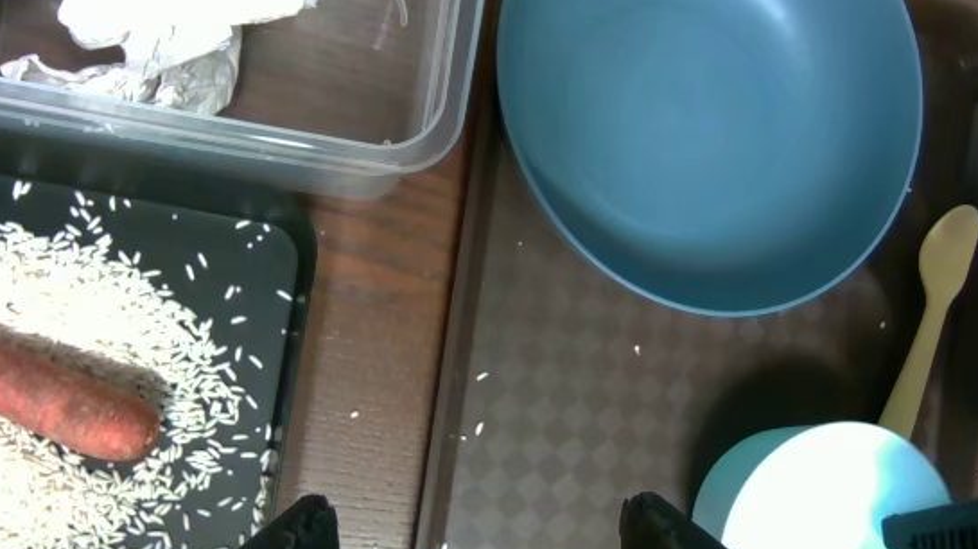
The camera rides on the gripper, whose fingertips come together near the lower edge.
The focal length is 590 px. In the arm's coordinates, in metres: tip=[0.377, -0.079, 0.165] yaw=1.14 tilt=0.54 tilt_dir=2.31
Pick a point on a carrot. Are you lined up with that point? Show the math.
Carrot: pixel (61, 404)
Going straight down, the gripper lands at: (384, 407)
Gap right in the picture ≈ -0.119 m
Gap up in the picture ≈ 0.006 m
Picture right, in the arm's axes = (cos(yaw), sin(yaw)) = (cos(1.14), sin(1.14)) = (0.418, 0.909)
Picture up, in the arm's axes = (-sin(yaw), cos(yaw)) = (-0.909, 0.418)
Move = gap right × picture right + gap up × picture up = -0.119 × (0.418, 0.909) + 0.006 × (-0.909, 0.418) = (-0.055, -0.106) m
Goal = tip + move = (0.377, -0.079) + (-0.055, -0.106) = (0.322, -0.185) m
Length of the move = √((-0.055)² + (-0.106)²) = 0.119 m
Lined up (within 0.02 m)? 0.119 ≥ 0.02, so no
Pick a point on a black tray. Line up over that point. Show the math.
Black tray: pixel (627, 386)
Going straight down, the gripper lands at: (384, 407)
Gap right in the picture ≈ 0.117 m
Gap up in the picture ≈ 0.008 m
Picture right, in the arm's axes = (cos(yaw), sin(yaw)) = (cos(1.14), sin(1.14)) = (0.418, 0.909)
Picture up, in the arm's axes = (-sin(yaw), cos(yaw)) = (-0.909, 0.418)
Move = gap right × picture right + gap up × picture up = 0.117 × (0.418, 0.909) + 0.008 × (-0.909, 0.418) = (0.042, 0.110) m
Goal = tip + move = (0.377, -0.079) + (0.042, 0.110) = (0.419, 0.031) m
Length of the move = √(0.042² + 0.110²) = 0.118 m
Lined up to begin with (within 0.02 m)? 0.118 ≥ 0.02, so no
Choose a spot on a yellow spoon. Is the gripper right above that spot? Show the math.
Yellow spoon: pixel (950, 243)
Going straight down, the gripper lands at: (384, 407)
Gap right in the picture ≈ 0.303 m
Gap up in the picture ≈ 0.084 m
Picture right, in the arm's axes = (cos(yaw), sin(yaw)) = (cos(1.14), sin(1.14)) = (0.418, 0.909)
Picture up, in the arm's axes = (-sin(yaw), cos(yaw)) = (-0.909, 0.418)
Move = gap right × picture right + gap up × picture up = 0.303 × (0.418, 0.909) + 0.084 × (-0.909, 0.418) = (0.050, 0.311) m
Goal = tip + move = (0.377, -0.079) + (0.050, 0.311) = (0.427, 0.232) m
Length of the move = √(0.050² + 0.311²) = 0.315 m
Lined up (within 0.02 m)? 0.315 ≥ 0.02, so no
